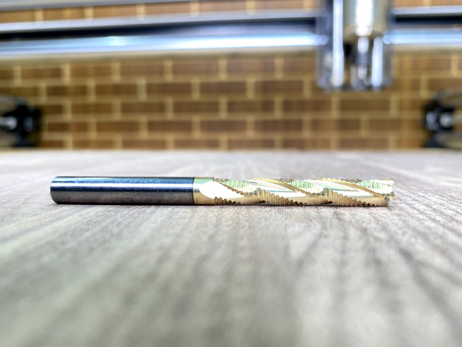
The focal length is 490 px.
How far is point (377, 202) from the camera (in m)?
0.107
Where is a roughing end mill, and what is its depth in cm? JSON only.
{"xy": [221, 191], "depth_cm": 10.8}
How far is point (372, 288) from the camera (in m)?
0.068
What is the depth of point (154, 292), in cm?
6.7
